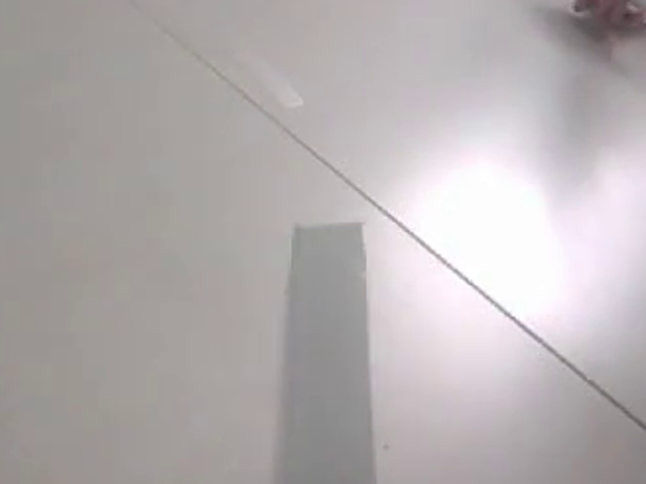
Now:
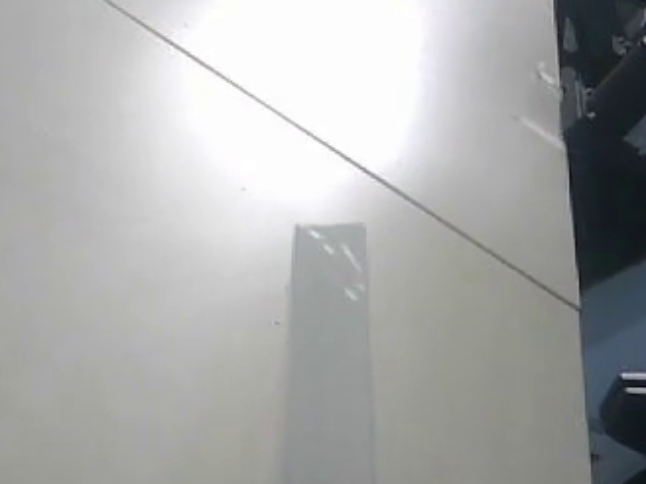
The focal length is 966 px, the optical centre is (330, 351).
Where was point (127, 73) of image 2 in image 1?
[307, 208]
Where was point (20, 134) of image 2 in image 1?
[197, 247]
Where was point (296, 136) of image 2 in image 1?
[455, 282]
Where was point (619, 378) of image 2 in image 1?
out of view
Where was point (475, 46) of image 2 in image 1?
out of view
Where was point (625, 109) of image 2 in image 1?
out of view
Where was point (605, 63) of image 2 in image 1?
out of view
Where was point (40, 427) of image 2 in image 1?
out of view
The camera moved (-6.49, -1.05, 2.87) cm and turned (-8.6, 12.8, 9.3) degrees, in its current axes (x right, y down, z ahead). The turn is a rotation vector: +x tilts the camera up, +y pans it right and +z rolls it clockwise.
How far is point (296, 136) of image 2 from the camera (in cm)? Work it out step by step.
Match in image 1: (455, 282)
Lens distortion: small
Without the rotation = (455, 282) rotated by (8.6, -12.8, -9.3) degrees = (214, 132)
Parallax in x = 214 - 296 = -82 px
Pixels from centre = 214 - 330 = -116 px
Depth = (focal length × move right - pixels from centre × move ahead) / parallax = (966 × (-6.49) - (-116) × 2.87) / (-82) = (-6269.34 - (-332.92)) / (-82) = -5936.42 / (-82) = 72.4 cm
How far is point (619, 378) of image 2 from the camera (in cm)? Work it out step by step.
Match in image 1: out of view, so can't triangulate
Estimated depth ≈ 37.2 cm
